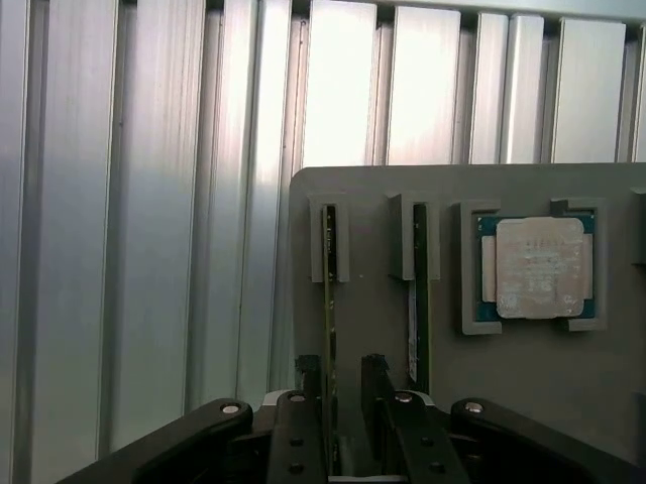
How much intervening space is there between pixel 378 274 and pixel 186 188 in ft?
0.324

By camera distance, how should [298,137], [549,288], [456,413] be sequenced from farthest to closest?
[298,137] > [549,288] > [456,413]

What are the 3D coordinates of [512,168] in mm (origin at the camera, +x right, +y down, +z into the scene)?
(87, -36, 181)

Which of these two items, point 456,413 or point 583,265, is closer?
point 456,413

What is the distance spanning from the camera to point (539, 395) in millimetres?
183

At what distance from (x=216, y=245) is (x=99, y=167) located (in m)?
0.066

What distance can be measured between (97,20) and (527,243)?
221 millimetres

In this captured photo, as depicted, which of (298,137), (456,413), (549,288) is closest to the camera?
(456,413)

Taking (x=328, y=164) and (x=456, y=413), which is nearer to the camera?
(x=456, y=413)

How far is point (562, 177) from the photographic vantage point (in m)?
0.182

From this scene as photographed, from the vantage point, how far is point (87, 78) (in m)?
0.186

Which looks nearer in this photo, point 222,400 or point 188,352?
point 222,400

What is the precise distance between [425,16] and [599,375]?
0.189 m

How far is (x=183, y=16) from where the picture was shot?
0.186 m

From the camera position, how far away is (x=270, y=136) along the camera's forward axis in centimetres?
18.9

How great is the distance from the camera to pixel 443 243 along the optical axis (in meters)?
0.179

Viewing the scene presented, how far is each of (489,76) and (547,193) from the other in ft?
0.207

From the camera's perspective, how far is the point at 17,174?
186mm

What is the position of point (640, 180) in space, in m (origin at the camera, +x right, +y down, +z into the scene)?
(0.149, -0.031, 0.184)

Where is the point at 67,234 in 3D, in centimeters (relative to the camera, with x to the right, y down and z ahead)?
(-12.1, -0.6, 18.7)

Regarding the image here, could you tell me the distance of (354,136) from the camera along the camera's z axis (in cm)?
18.9

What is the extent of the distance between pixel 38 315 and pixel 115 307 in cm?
3.7

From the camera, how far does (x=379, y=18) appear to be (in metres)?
0.193
